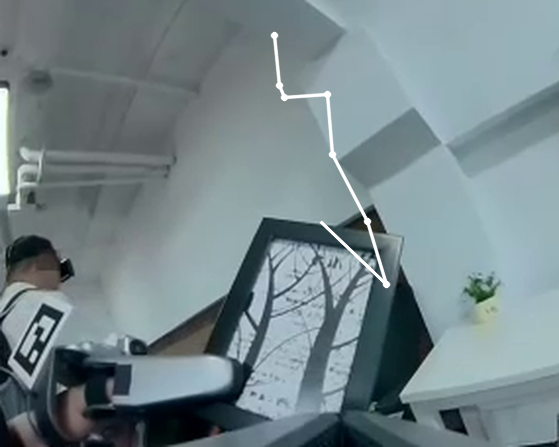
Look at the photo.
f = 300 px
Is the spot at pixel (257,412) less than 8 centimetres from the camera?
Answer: no
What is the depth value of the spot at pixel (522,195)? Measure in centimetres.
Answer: 100
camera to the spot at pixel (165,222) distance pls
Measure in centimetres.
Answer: 316
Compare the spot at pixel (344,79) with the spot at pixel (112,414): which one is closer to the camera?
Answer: spot at pixel (112,414)
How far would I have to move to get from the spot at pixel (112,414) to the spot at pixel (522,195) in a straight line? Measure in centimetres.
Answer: 143
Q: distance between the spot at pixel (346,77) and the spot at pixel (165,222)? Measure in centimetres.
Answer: 248
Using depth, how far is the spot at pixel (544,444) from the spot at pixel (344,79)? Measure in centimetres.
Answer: 186
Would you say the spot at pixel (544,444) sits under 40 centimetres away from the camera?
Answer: no
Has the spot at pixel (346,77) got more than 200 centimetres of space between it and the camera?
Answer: no
